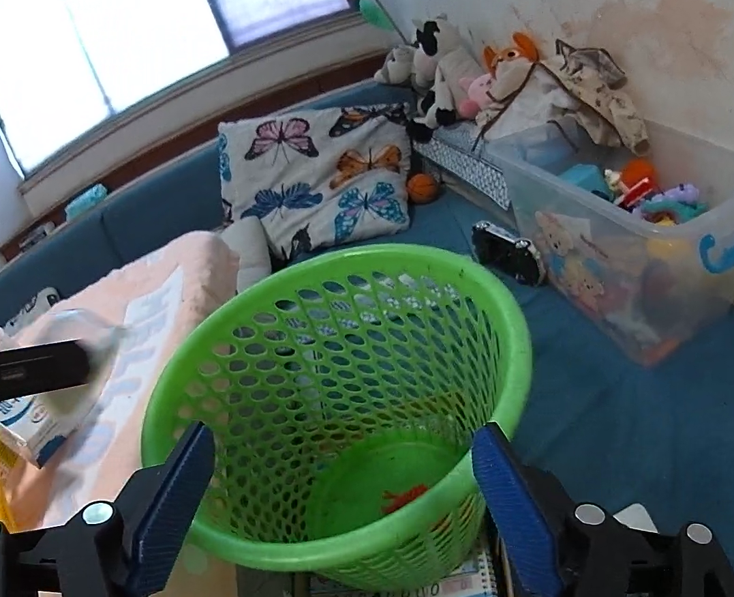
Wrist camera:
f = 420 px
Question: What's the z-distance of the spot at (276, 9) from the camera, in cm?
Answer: 167.0 centimeters

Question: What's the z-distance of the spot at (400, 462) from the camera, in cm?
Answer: 44.6 centimeters

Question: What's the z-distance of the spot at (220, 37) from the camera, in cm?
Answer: 167.5 centimeters

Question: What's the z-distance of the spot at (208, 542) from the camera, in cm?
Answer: 17.6 centimeters

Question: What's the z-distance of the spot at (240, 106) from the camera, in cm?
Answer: 143.4 centimeters

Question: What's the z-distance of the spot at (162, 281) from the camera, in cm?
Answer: 50.9 centimeters

